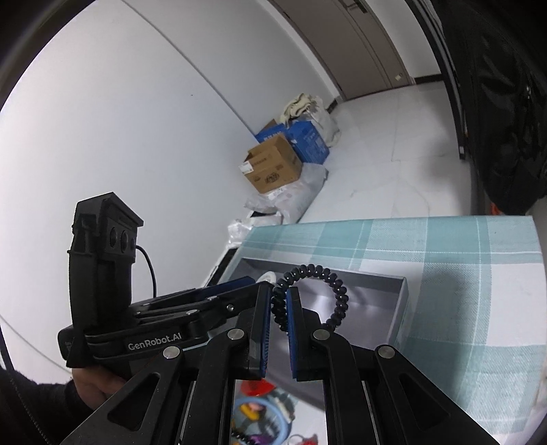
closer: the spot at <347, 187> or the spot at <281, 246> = spot at <281, 246>
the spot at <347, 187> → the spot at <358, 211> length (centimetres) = 20.0
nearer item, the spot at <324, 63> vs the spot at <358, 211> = spot at <358, 211>
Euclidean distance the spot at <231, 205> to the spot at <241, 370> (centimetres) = 113.0
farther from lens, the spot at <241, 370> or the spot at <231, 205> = spot at <231, 205>
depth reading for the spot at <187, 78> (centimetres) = 85.8
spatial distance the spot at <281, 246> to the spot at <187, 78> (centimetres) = 118.8
